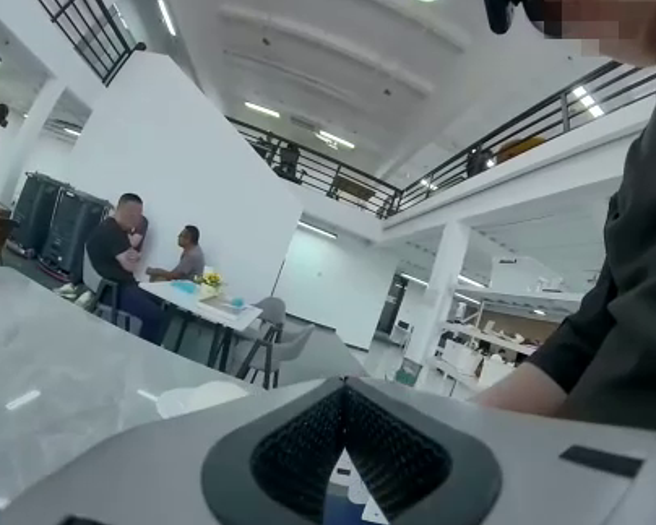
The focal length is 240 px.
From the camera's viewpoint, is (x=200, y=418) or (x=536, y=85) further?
(x=536, y=85)

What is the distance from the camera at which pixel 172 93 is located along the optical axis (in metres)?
2.837

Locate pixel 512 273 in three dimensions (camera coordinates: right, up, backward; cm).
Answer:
(153.5, -10.3, -174.3)

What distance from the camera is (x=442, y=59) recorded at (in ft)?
10.648

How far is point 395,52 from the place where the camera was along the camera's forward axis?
345.4 centimetres

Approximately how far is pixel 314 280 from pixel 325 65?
459.9 cm

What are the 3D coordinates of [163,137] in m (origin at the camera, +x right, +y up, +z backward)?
(-2.284, 1.702, -2.808)

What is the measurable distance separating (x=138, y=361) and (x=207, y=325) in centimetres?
252.9

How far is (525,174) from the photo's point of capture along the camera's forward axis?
67.45 inches

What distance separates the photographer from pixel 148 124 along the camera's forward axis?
2.765 metres

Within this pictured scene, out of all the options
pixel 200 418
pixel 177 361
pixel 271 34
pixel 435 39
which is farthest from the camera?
pixel 271 34

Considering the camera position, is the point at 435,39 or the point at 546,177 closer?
the point at 546,177

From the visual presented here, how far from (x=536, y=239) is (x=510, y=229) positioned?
0.386m

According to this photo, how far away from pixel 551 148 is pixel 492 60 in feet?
8.941

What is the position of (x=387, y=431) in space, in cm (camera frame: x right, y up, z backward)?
(2.0, -6.0, -7.6)

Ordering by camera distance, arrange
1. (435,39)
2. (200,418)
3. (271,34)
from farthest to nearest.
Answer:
(271,34) > (435,39) > (200,418)

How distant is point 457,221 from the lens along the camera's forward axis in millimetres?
2652

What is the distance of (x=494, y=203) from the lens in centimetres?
206.1

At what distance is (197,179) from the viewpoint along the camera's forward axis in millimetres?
2905

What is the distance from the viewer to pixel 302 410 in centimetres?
7.9

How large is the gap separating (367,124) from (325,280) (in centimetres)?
380.0

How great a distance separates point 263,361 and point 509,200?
8.032 ft

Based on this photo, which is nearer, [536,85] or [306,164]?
[536,85]
